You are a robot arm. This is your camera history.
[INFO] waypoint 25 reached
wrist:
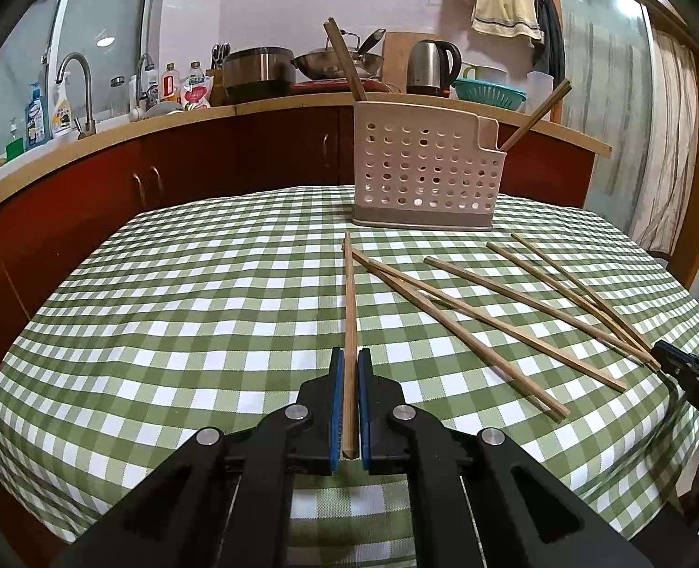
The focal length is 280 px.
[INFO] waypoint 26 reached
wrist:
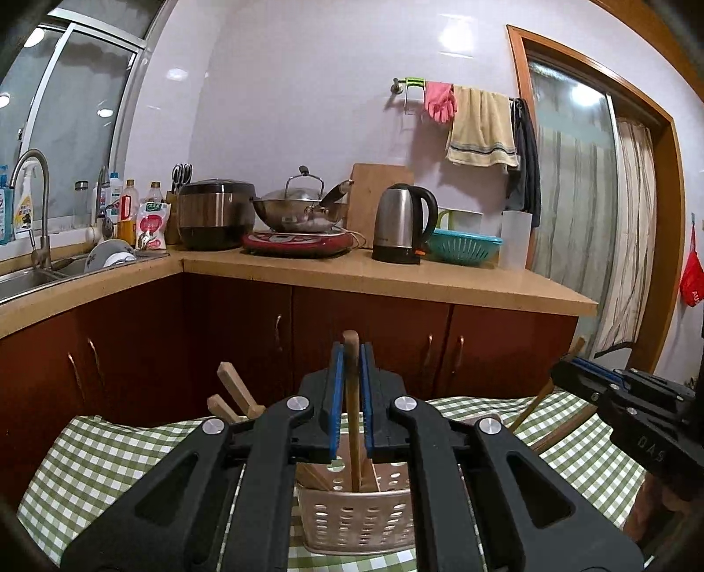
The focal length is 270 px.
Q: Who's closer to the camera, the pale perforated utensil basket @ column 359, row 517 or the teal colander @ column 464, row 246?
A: pale perforated utensil basket
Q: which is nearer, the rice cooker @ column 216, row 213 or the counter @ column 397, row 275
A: counter
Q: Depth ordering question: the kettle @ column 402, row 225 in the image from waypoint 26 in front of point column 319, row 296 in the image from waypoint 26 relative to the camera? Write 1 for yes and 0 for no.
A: 0
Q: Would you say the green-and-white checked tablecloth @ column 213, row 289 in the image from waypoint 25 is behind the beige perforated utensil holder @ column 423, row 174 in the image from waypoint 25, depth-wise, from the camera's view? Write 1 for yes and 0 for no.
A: 0
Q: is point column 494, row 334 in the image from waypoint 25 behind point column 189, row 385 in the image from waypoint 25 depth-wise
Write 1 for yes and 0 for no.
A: 1
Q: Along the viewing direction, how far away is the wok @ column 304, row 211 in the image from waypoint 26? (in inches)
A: 30.0
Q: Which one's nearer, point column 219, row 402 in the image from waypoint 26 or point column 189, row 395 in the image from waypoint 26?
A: point column 219, row 402 in the image from waypoint 26
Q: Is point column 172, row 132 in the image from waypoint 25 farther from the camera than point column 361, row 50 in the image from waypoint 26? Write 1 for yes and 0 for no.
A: 0
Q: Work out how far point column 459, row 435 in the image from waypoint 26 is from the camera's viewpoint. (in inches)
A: 2.7
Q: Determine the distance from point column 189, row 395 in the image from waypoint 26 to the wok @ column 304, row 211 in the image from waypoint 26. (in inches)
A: 26.9
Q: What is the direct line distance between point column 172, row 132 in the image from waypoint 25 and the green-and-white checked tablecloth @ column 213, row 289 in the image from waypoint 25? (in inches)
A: 24.1
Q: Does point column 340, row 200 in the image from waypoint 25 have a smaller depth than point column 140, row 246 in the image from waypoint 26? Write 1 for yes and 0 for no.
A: 1
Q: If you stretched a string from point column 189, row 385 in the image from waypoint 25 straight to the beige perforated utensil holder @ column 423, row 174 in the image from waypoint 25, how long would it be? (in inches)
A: 11.6
